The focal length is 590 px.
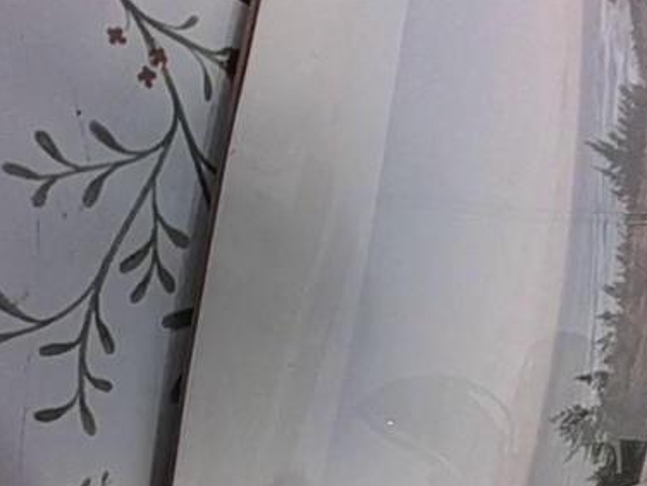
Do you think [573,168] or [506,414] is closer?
[506,414]

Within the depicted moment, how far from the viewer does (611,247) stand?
22.9cm

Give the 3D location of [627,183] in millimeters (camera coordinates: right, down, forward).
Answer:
(136, -27, 239)

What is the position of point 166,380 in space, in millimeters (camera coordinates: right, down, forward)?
(-33, 29, 117)

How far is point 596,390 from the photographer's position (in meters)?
0.23

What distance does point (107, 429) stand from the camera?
0.358ft

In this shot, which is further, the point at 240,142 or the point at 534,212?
the point at 534,212

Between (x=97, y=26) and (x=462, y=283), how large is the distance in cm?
12.0

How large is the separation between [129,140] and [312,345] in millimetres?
63

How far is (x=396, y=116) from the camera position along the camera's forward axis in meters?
0.15

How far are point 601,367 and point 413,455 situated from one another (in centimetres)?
11.5

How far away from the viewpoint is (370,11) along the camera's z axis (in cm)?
14.7

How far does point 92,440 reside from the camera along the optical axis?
0.351 ft

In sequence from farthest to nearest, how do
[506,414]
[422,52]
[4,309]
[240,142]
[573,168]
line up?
[573,168] → [506,414] → [422,52] → [240,142] → [4,309]

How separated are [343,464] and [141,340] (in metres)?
0.06

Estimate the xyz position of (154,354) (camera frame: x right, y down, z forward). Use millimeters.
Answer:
(-35, 23, 116)

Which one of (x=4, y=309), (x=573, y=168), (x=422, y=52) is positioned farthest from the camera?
(x=573, y=168)

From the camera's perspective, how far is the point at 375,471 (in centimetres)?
15.1

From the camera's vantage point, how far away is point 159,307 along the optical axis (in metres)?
0.12

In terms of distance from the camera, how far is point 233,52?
126mm

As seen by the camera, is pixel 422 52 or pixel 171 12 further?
pixel 422 52

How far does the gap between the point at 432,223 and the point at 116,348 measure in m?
0.09

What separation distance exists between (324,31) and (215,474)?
4.22 inches
